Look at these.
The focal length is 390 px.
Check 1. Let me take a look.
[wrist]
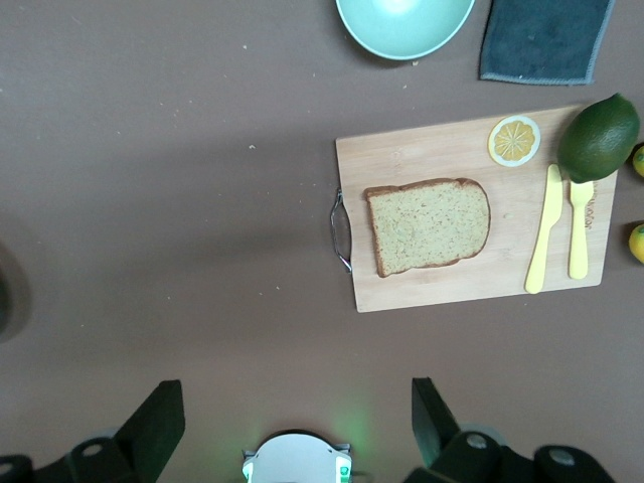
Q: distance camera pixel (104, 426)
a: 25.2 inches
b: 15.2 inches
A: a
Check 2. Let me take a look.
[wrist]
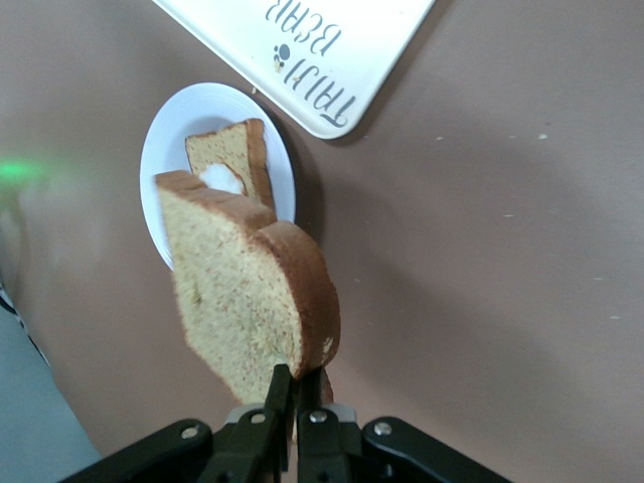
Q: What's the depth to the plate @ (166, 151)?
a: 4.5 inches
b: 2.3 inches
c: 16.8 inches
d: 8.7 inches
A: c
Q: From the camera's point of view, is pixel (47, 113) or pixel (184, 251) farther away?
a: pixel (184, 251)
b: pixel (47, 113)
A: b
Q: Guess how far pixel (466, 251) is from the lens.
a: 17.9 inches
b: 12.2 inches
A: b
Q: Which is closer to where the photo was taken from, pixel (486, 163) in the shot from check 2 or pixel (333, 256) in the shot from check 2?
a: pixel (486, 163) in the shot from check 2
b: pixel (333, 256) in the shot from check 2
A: a
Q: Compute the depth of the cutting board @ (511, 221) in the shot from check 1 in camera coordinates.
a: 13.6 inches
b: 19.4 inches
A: b
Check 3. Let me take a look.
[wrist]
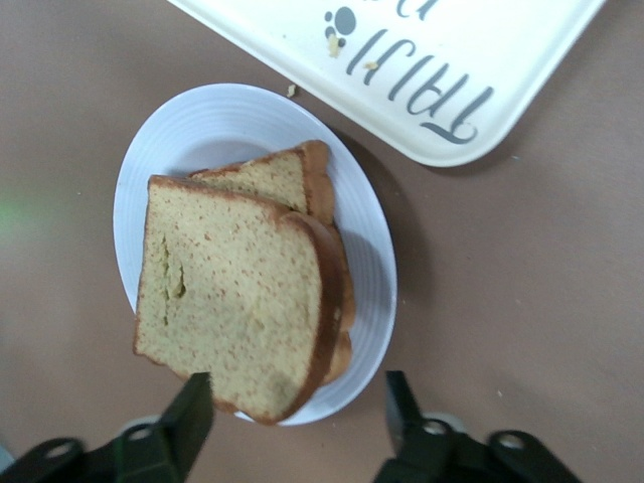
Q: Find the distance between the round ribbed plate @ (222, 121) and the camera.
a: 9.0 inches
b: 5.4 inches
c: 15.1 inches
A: a
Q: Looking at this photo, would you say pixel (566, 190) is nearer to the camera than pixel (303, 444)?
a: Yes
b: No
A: a
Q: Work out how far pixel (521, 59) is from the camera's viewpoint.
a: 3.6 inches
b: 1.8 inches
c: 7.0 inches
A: c
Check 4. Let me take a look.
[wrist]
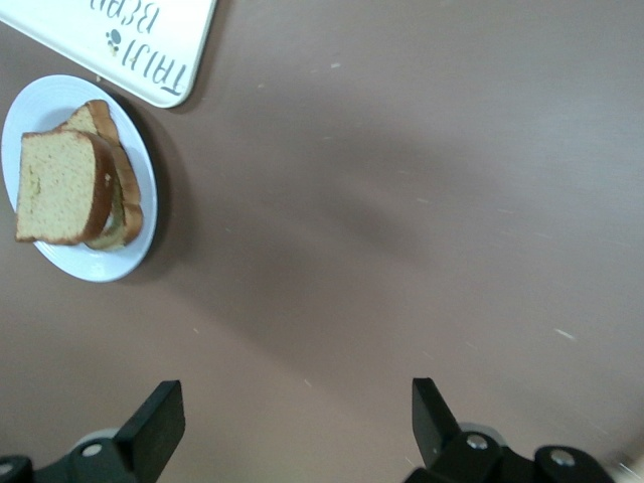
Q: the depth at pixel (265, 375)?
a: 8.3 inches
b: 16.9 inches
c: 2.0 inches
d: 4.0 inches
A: b
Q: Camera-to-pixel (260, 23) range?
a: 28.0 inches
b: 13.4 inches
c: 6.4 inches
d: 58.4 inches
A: b
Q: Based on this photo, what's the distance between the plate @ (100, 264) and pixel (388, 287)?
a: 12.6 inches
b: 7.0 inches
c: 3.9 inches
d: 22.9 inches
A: a
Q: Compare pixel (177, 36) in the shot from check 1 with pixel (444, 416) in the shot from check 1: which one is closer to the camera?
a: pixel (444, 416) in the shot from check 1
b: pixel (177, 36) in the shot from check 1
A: a
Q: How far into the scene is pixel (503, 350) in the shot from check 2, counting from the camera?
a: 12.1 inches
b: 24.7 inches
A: a
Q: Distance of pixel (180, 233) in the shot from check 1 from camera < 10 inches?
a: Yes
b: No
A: b
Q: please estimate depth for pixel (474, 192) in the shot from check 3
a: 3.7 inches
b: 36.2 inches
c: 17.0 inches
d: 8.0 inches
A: d
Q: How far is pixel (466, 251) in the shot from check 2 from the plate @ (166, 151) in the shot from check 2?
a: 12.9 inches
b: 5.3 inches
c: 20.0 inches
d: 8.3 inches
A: a
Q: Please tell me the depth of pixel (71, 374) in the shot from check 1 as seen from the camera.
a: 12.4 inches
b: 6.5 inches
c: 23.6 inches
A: c
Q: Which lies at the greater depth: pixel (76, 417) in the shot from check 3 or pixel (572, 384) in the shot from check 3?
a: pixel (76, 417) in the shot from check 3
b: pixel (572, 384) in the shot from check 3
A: a
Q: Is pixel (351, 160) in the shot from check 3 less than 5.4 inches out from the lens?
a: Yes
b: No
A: b
